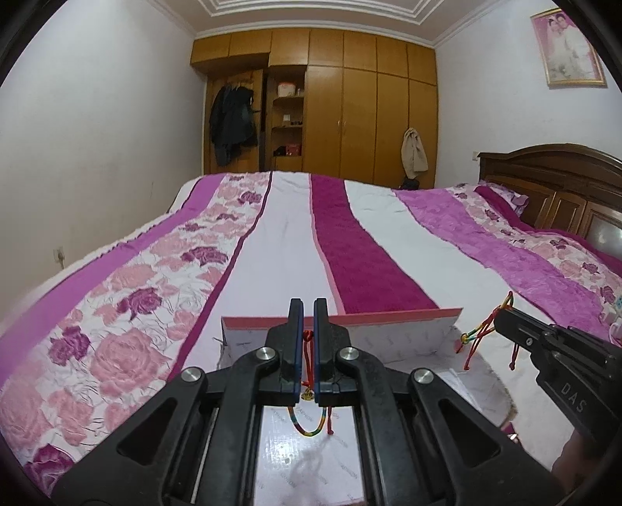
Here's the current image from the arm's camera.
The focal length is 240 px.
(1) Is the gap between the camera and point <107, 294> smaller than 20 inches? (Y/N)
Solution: Y
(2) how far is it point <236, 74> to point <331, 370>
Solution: approx. 132.4 inches
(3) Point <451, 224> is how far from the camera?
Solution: approx. 36.2 inches
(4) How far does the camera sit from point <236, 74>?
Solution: approx. 93.9 inches
